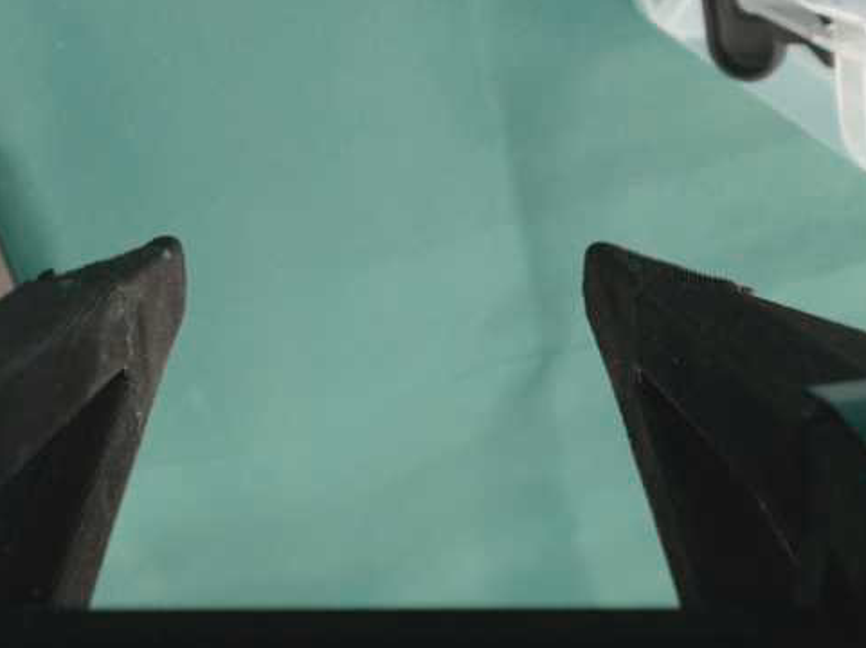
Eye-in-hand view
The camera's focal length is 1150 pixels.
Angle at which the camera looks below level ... 58°
